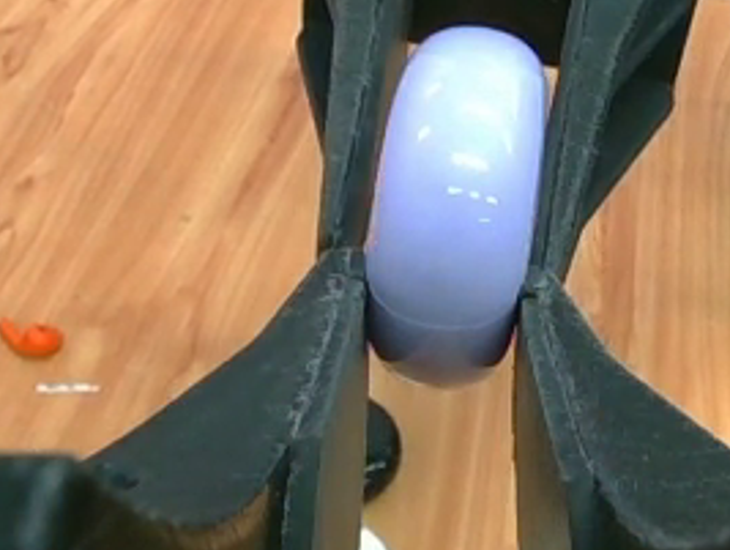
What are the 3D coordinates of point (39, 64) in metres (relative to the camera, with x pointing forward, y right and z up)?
(0.628, -0.189, 0.124)

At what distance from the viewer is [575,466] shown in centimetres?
8.1

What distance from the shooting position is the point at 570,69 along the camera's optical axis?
15.9 cm

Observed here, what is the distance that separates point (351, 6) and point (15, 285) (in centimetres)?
38.8

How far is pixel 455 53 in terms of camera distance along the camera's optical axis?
13.7 cm

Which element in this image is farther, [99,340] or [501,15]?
[99,340]

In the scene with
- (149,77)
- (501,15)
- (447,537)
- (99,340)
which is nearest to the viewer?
(501,15)

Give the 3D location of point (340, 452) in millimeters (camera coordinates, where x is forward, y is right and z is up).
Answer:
(112, -2, -18)

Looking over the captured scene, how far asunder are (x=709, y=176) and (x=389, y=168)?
1.526 feet

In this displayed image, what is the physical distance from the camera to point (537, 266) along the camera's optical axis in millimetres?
141

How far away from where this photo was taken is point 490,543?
42.2 cm

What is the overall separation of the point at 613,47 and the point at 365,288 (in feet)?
0.192

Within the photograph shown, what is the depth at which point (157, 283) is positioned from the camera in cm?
51.3

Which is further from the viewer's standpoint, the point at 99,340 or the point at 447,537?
the point at 99,340

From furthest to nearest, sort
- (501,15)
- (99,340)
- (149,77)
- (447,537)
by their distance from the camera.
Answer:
(149,77) > (99,340) > (447,537) > (501,15)

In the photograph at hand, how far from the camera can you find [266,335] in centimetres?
11.4

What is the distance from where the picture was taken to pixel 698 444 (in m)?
0.085

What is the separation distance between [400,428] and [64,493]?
1.376 ft

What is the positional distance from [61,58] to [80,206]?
0.127 meters

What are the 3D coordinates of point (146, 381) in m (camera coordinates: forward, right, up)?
(0.475, -0.093, -0.044)

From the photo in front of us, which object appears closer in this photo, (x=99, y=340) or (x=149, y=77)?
(x=99, y=340)

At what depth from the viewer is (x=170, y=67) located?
0.625m

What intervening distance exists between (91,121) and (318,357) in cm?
51.5
